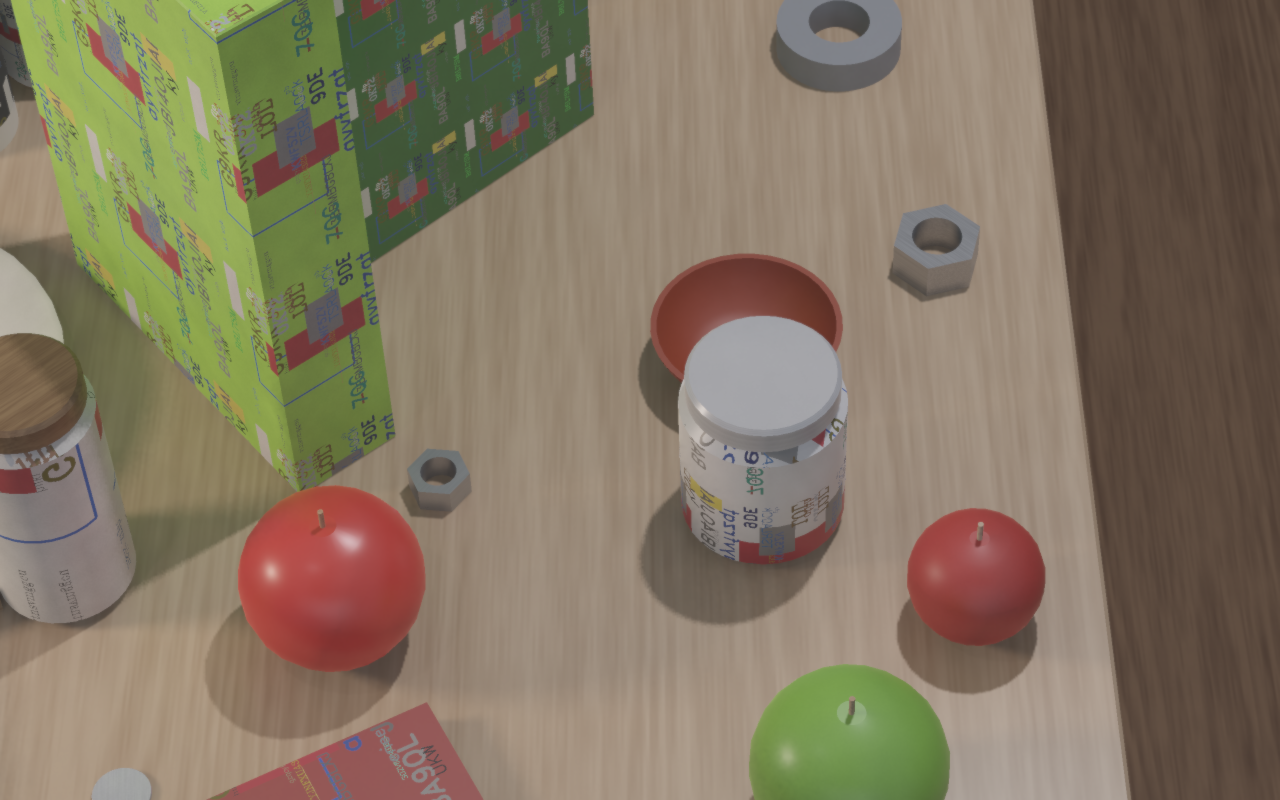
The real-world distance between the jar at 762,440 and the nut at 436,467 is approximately 0.18 m.
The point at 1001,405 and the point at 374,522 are 0.32 m apart.
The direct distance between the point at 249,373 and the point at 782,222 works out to 0.30 m.
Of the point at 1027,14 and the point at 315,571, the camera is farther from the point at 1027,14.
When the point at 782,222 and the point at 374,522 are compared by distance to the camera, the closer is the point at 374,522.
